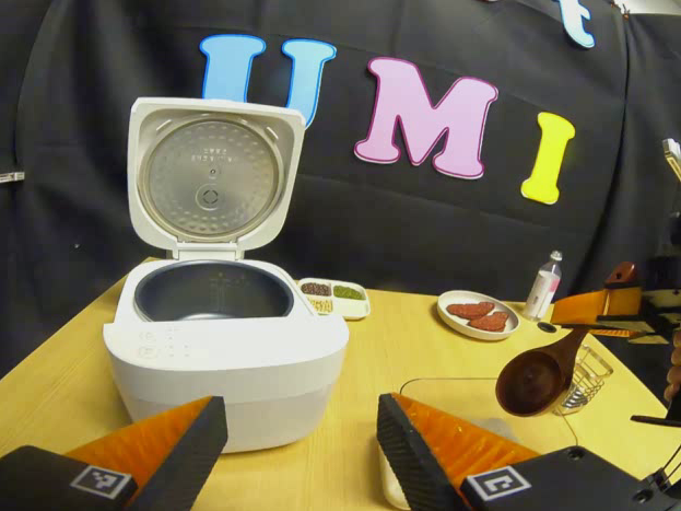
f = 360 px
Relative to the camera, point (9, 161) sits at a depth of 56.3 cm.
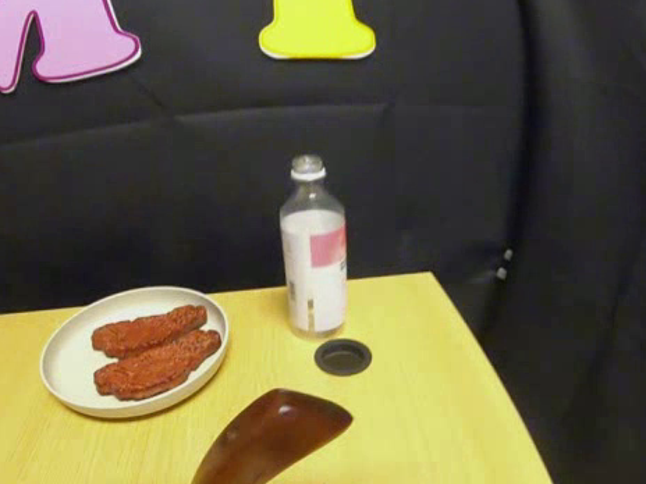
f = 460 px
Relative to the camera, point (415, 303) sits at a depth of 48.4 cm.
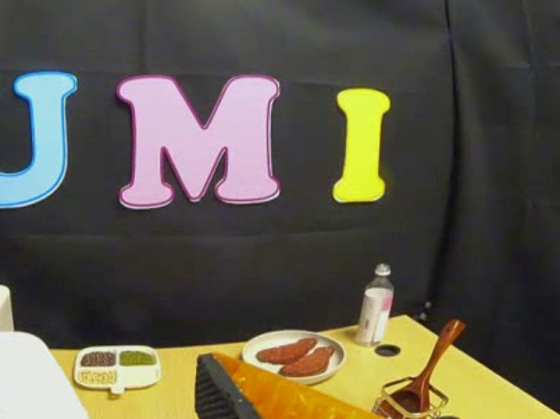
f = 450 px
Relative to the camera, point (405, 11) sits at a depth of 111.1 cm.
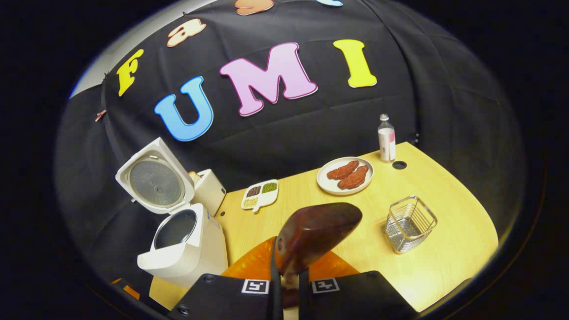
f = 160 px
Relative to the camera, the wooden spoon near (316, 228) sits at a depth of 5.7 cm.
